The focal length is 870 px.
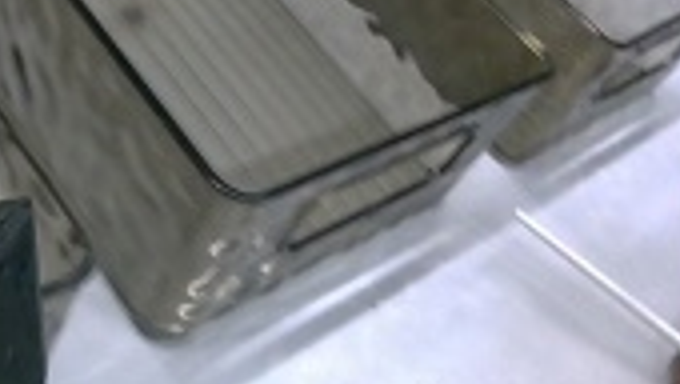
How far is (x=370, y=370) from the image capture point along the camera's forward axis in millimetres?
292

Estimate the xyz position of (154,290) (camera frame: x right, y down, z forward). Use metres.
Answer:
(-0.054, 0.028, 0.249)

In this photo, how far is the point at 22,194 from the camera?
0.202m

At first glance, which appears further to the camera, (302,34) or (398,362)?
(302,34)

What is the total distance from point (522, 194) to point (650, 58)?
9.0 centimetres

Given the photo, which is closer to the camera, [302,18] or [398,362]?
[398,362]

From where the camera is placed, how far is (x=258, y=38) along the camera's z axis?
1.215 ft

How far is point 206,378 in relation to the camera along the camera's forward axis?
0.865 ft

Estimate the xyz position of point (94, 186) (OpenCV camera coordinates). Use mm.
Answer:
(-73, -2, 255)

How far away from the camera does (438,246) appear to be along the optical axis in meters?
0.341

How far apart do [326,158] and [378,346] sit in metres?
0.081

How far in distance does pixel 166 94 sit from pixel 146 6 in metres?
0.049

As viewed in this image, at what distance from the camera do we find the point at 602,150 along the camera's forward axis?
429 millimetres

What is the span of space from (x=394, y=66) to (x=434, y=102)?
0.078 feet

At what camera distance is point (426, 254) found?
0.336 meters

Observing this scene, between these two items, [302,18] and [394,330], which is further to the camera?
[302,18]

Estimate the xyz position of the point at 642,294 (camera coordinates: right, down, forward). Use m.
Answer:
(0.128, 0.043, 0.375)

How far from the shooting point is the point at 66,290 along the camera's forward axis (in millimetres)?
177

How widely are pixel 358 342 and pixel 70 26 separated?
14.0cm

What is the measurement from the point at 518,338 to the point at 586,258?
0.066 meters

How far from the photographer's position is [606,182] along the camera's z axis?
41.4 centimetres
